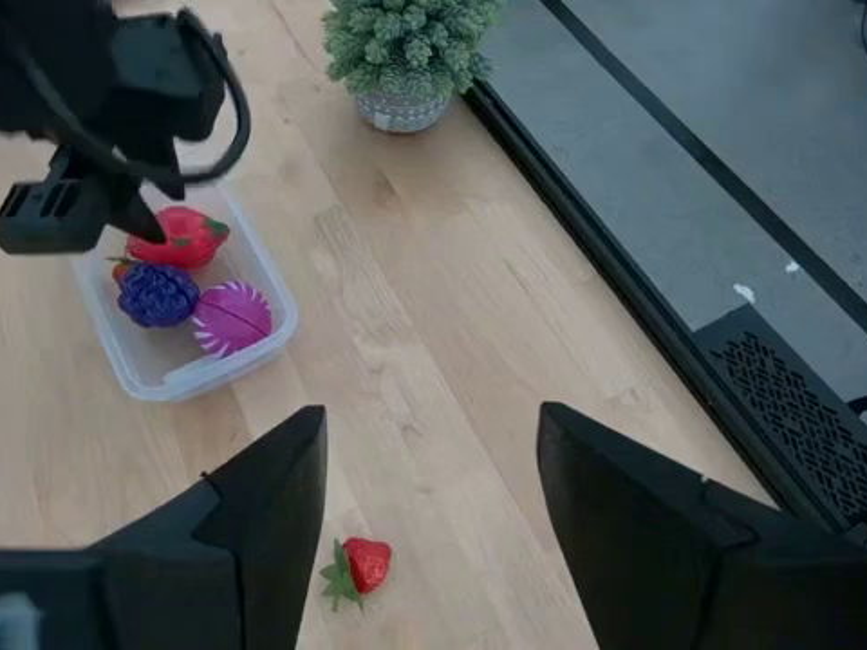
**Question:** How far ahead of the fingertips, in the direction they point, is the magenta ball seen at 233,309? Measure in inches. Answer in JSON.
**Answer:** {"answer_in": 10.9}

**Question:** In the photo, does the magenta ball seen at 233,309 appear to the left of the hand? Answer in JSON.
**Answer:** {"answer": true}

